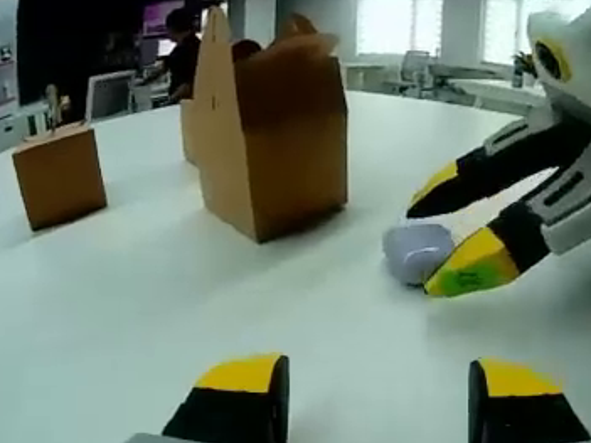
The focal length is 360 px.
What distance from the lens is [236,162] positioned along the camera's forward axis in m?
0.246

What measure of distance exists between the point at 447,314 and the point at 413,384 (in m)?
0.054

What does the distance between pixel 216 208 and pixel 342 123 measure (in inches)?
5.08

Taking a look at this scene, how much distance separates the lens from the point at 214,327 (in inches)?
7.29

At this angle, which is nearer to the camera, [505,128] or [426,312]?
[426,312]

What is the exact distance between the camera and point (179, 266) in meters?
0.240

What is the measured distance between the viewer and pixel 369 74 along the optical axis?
450.8 centimetres

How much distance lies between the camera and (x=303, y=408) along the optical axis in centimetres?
13.6

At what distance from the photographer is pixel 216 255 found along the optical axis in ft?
0.829

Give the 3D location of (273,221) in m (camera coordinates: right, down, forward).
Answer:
(-0.016, 0.000, 0.264)

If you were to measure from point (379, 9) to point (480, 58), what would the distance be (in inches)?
71.87

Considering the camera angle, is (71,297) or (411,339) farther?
(71,297)

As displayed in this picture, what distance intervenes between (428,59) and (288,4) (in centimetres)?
324.9

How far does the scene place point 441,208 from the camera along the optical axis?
0.230 metres

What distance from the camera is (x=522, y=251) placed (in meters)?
0.145

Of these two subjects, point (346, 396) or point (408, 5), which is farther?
point (408, 5)

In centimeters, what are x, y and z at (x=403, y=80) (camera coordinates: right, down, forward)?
(143.4, -195.5, 445.6)

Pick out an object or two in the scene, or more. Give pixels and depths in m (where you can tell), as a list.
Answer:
- white table (56, 339)
- small rounded lavender case (408, 248): 0.200 m
- open-topped brown paper box (276, 145): 0.243 m
